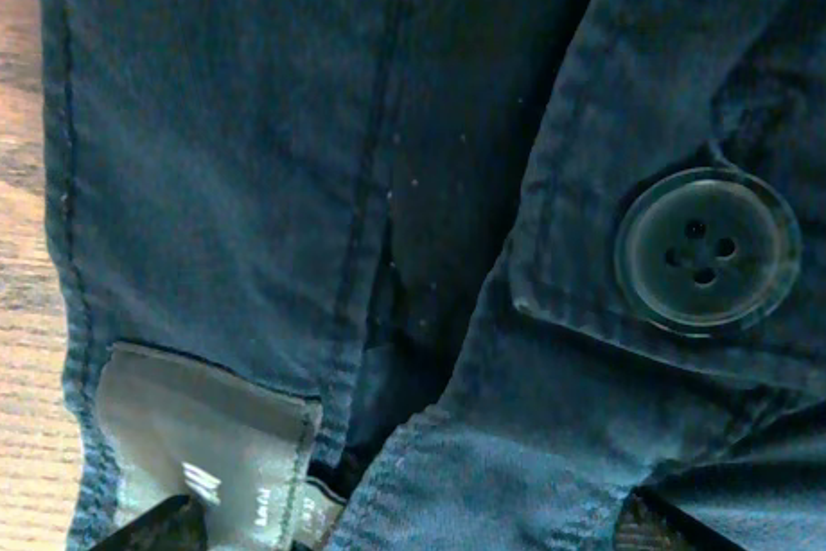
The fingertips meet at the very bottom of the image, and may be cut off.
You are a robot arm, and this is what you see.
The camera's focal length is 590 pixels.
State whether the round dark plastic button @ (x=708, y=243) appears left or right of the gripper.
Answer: right
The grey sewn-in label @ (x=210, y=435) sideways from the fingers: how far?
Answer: 28 millimeters to the left, roughly.
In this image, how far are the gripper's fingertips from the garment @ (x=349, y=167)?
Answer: 58 millimeters in a straight line.
